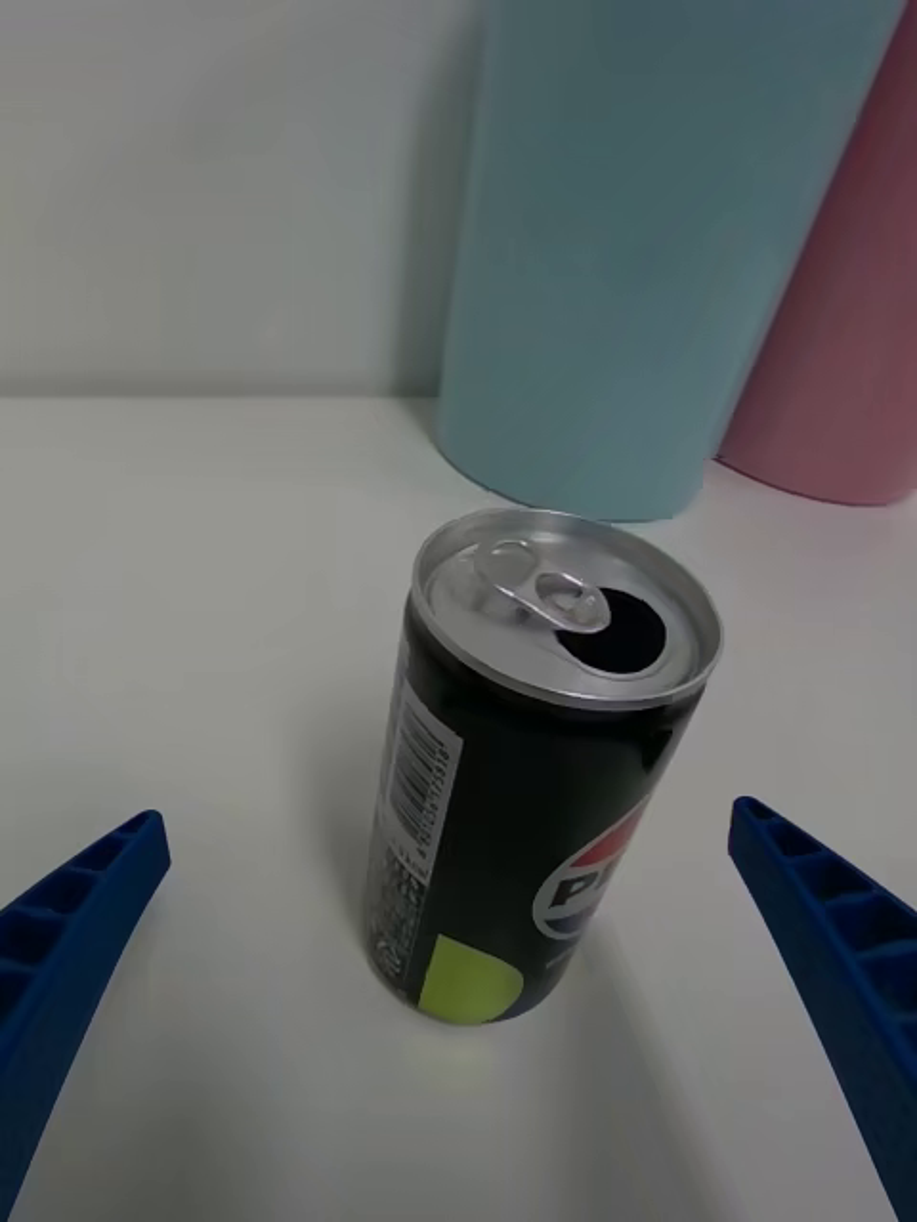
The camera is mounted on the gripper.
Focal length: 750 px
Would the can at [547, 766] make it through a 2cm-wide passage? No.
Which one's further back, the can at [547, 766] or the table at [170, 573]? table
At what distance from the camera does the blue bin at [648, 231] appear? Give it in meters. 0.287
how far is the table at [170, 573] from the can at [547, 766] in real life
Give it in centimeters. 21.3
